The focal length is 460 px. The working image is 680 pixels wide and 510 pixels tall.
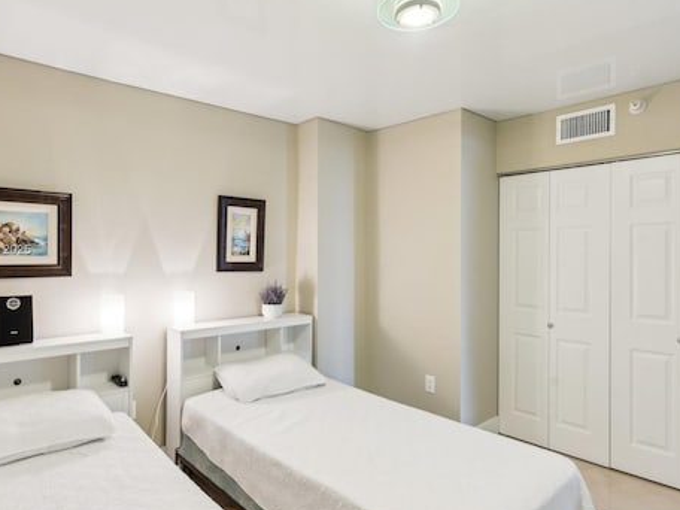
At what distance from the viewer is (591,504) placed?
206cm

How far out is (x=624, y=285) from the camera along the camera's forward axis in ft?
10.2

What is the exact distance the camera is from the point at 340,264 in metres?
3.69

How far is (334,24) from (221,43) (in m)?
0.58

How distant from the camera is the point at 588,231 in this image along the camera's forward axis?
3235 millimetres

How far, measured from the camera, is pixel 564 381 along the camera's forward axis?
3.35 m

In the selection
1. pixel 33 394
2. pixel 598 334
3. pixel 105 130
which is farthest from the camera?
pixel 598 334

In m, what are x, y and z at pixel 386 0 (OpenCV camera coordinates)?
(0.17, -0.94, 1.71)

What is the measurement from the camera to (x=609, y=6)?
1.97 m

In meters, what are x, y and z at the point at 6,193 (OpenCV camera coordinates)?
(-1.72, -0.32, 2.30)

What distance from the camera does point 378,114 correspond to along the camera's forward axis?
344cm

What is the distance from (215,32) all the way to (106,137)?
1047 mm

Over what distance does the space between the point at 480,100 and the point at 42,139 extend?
270cm

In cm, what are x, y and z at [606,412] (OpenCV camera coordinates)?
(175, 104, 316)

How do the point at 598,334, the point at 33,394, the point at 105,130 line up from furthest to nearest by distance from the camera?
the point at 598,334 → the point at 105,130 → the point at 33,394

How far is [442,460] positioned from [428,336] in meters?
1.48

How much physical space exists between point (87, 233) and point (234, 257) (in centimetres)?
98

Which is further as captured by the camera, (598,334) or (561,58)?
(598,334)

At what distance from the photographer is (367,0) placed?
6.19ft

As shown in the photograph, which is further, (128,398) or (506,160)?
(506,160)

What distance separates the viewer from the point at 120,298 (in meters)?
2.60

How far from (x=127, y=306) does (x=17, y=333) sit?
2.06 feet

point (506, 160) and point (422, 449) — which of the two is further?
point (506, 160)
